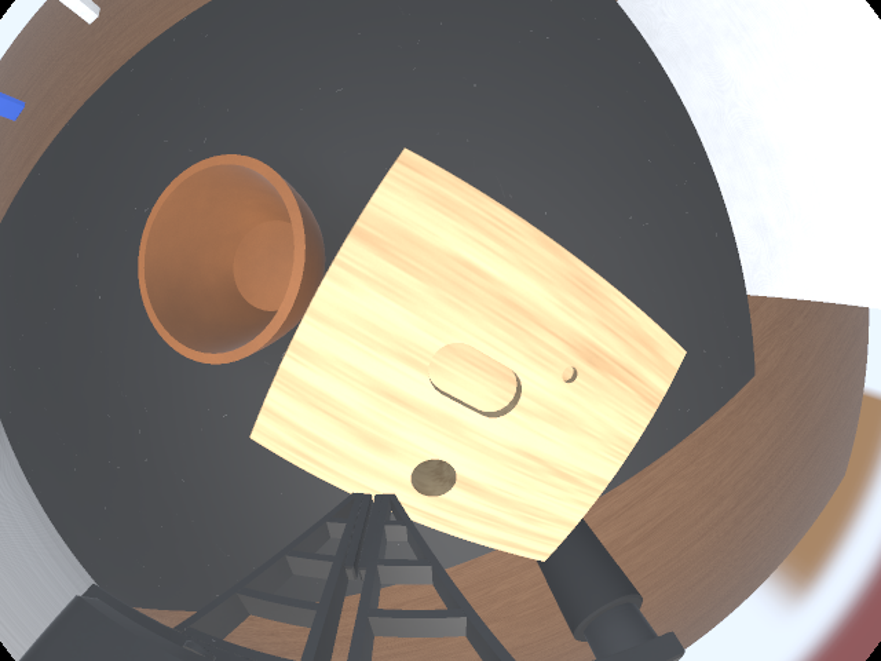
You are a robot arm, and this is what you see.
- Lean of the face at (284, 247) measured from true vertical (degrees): 90
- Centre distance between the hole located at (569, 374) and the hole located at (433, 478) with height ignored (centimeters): 7.4
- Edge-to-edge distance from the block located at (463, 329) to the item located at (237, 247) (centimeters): 0.5
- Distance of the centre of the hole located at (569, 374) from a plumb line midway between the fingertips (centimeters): 8.2
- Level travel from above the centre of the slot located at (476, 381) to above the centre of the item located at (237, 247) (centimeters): 12.2
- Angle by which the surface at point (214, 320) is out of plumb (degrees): 9
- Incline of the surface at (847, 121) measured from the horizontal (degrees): 90
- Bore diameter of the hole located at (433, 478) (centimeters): 2.0
